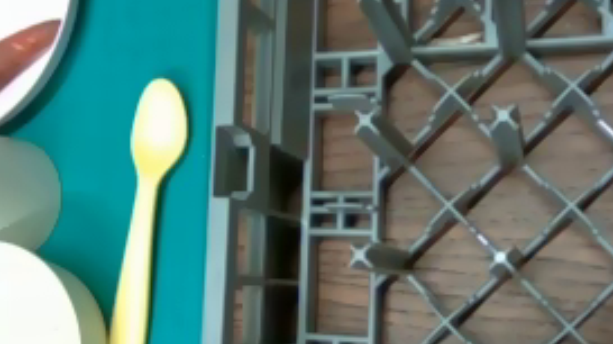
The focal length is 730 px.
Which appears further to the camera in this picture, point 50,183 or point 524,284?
point 50,183

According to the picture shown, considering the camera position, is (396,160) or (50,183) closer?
(396,160)

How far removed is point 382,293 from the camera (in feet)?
1.185

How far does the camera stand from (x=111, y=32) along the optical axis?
44.3 cm

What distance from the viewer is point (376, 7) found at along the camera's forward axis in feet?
1.001

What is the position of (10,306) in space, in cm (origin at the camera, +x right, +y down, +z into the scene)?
(-17.3, 7.9, 41.6)

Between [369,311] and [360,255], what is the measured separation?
82mm

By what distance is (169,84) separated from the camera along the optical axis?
40.8 cm

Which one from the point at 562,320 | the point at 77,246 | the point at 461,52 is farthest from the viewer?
the point at 77,246

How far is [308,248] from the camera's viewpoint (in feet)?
1.207

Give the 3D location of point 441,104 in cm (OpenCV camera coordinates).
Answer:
(6.5, -3.1, 35.7)

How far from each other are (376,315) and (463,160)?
87 millimetres

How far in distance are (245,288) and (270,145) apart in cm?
6.6

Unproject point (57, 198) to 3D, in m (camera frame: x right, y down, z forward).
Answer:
(-0.147, 0.016, 0.428)

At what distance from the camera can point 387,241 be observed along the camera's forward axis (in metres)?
0.367

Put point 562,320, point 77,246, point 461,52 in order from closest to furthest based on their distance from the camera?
point 562,320 < point 461,52 < point 77,246

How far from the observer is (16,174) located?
0.402m

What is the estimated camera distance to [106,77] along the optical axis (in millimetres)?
439

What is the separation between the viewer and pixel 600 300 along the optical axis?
1.079ft

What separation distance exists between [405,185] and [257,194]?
0.284ft

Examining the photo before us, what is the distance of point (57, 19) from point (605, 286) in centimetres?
33.9

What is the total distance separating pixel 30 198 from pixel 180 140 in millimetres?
92

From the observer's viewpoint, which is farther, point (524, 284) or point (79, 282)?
point (79, 282)
